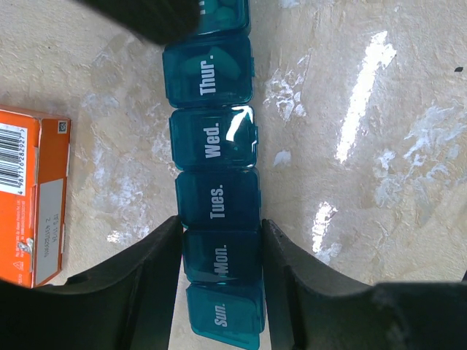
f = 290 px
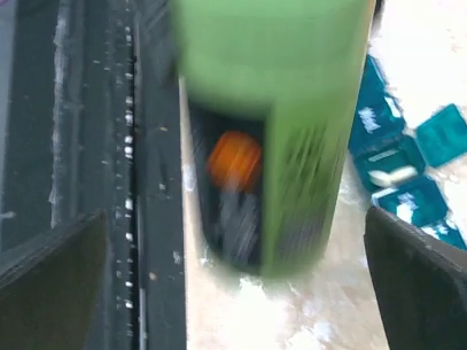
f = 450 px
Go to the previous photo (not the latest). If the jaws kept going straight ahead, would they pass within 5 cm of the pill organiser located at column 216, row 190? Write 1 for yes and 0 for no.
1
